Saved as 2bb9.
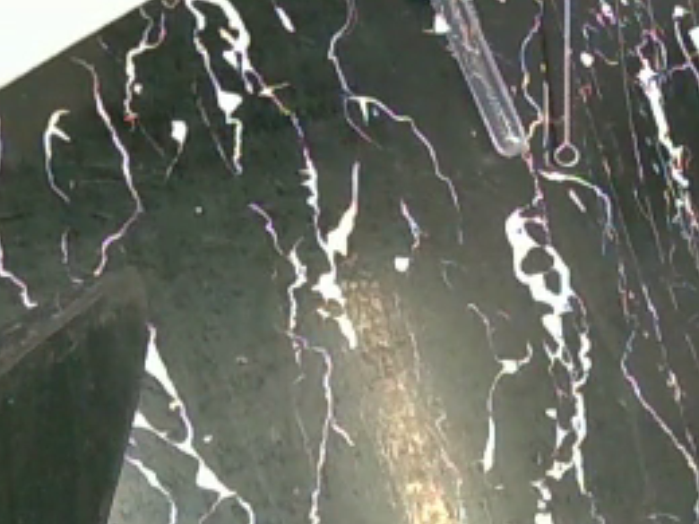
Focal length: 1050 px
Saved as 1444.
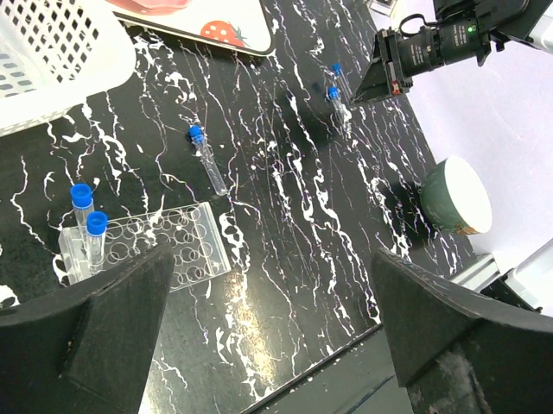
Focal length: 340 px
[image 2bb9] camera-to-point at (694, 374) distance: 435 millimeters
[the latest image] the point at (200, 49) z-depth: 456 millimeters
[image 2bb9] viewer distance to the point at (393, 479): 357 millimeters
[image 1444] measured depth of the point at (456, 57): 478 millimeters
